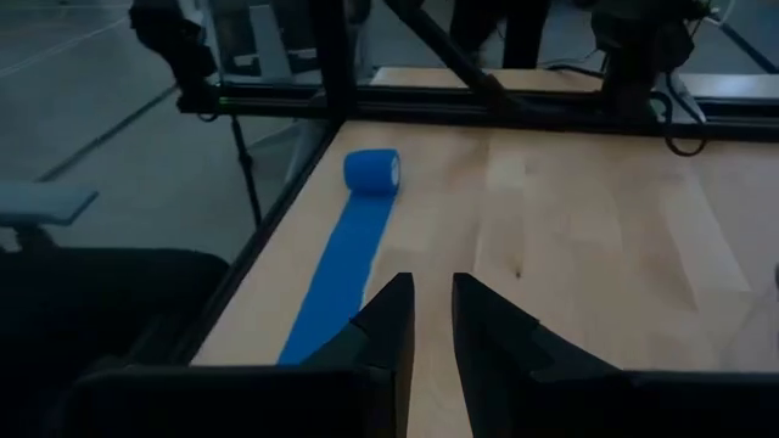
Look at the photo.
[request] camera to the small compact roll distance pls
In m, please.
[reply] The depth of the small compact roll is 0.417 m.
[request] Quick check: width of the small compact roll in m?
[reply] The estimated width of the small compact roll is 0.058 m.
